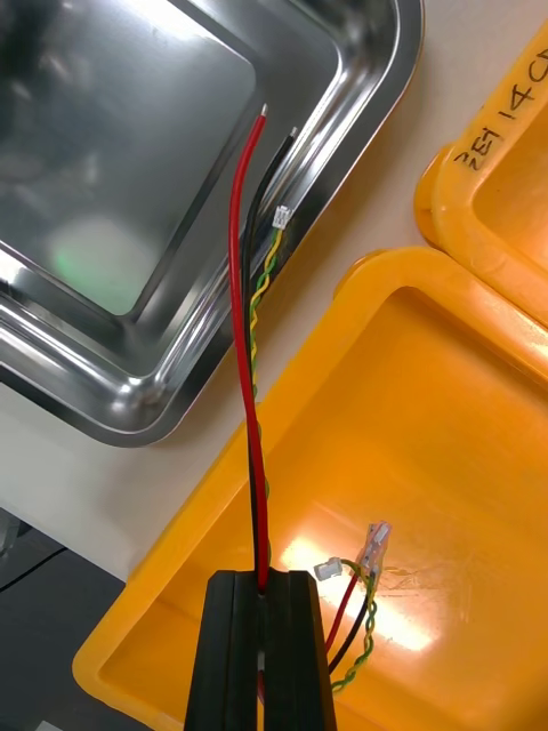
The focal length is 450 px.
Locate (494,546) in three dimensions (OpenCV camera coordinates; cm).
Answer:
(14.2, 11.2, 27.5)

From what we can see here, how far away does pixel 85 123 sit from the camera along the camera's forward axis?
0.727 feet

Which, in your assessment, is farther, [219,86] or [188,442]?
[188,442]

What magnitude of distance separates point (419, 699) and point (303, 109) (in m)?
0.391

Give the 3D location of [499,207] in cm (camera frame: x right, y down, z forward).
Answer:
(11.2, -7.6, 21.4)

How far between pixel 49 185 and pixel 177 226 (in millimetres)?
71

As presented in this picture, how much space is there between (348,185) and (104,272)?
0.136 meters

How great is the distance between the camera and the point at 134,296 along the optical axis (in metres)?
0.249

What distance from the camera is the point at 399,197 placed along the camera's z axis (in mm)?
218

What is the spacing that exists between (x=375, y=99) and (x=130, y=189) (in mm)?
124

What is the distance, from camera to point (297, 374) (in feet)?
0.598

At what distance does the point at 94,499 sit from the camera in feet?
0.985

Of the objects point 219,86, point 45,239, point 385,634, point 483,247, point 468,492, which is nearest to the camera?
point 483,247

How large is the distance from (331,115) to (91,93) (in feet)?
0.382

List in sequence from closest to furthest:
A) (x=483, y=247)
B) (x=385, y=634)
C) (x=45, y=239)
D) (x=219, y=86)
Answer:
(x=483, y=247)
(x=219, y=86)
(x=45, y=239)
(x=385, y=634)

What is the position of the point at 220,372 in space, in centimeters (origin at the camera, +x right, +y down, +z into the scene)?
(-2.5, 0.4, 25.9)

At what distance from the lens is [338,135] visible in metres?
0.192

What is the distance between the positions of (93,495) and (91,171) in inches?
7.87

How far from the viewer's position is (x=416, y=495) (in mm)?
269

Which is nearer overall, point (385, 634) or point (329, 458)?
point (329, 458)

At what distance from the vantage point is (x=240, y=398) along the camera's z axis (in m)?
0.263

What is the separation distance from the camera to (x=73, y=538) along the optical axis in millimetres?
314

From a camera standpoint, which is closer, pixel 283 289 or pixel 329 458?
pixel 283 289
